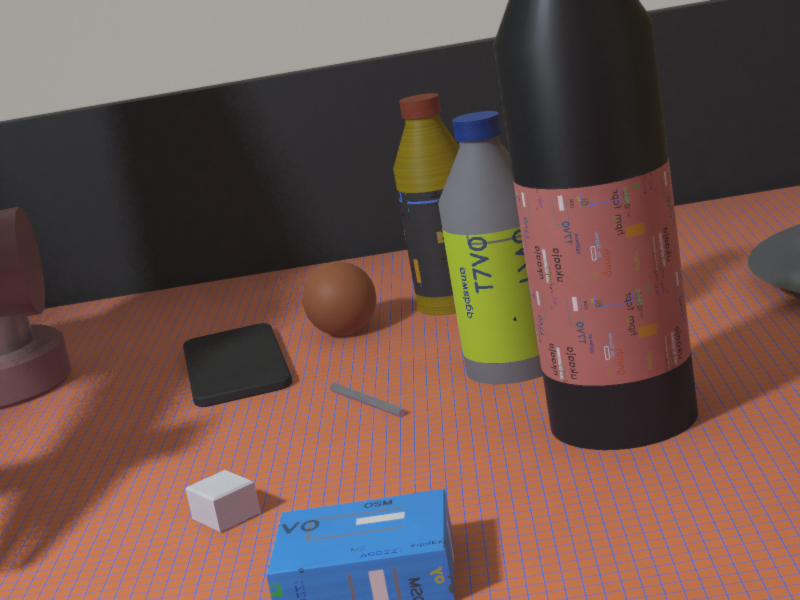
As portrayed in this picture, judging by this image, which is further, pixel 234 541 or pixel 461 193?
pixel 461 193

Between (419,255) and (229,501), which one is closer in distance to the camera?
(229,501)

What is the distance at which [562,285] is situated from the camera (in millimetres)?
795

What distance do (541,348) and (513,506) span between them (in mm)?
106

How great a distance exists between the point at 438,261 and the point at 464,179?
18.3 centimetres

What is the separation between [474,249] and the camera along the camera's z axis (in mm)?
920

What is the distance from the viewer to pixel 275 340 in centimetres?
109.3

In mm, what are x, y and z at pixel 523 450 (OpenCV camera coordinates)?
(72, 88, 837)

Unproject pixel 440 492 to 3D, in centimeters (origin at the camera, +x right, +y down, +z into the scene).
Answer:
(2.1, 9.9, 73.3)

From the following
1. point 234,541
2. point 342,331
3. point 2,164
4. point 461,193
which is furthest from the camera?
point 2,164

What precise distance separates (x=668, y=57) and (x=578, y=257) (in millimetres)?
543

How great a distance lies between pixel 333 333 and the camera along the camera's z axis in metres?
1.088

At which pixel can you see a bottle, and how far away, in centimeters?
(421, 197), 108.1 centimeters

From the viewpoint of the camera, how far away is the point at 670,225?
31.40 inches

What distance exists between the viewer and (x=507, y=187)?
0.913 metres

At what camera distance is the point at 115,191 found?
4.299 feet

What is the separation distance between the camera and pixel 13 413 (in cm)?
105.8

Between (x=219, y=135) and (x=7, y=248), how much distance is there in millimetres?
294
